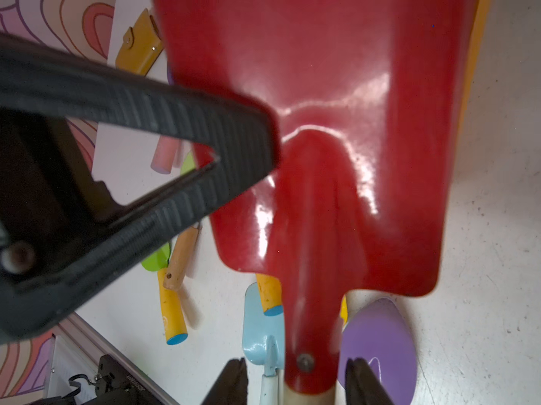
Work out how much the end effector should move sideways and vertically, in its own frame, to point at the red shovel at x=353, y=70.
1.2 cm right / 9.2 cm up

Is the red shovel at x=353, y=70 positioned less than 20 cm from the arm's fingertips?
yes

